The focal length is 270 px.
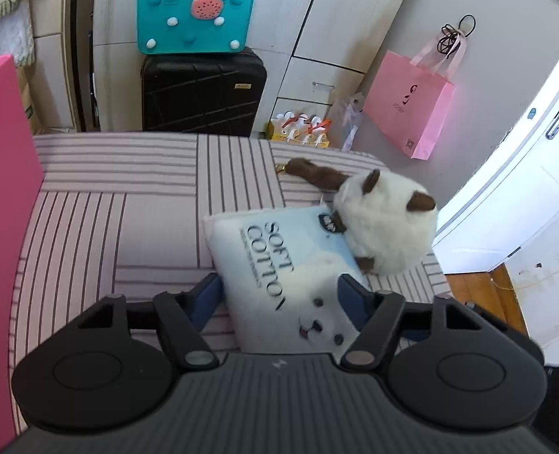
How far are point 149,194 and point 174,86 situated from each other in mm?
576

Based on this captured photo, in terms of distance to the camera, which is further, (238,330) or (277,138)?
(277,138)

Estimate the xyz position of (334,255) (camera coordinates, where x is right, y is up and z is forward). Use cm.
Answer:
(3.6, -1.8, 17.5)

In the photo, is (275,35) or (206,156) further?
(275,35)

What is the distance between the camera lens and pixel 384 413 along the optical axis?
0.039 metres

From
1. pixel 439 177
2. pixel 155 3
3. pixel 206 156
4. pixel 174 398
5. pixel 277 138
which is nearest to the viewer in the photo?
pixel 174 398

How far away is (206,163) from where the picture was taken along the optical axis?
0.221 metres

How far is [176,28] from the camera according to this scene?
1.695ft

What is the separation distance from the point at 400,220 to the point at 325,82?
39.49 inches

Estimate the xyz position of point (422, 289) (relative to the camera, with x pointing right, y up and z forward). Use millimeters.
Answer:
(126, -56, 215)

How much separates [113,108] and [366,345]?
108.2 cm

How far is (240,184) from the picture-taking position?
0.721ft

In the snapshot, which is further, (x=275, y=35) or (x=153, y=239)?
(x=275, y=35)

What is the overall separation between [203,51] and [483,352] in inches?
30.99

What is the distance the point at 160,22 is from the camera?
484mm

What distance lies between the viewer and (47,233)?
0.139m

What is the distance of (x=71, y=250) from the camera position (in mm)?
142

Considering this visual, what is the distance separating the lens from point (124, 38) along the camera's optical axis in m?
0.604

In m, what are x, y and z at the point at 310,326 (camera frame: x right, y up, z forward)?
(0.017, -0.054, 0.142)

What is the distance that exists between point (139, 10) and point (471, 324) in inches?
30.13

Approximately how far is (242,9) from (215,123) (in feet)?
1.140

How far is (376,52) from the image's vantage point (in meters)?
0.880

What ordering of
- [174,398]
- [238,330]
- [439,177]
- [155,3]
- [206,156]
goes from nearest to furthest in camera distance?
[174,398], [238,330], [206,156], [155,3], [439,177]
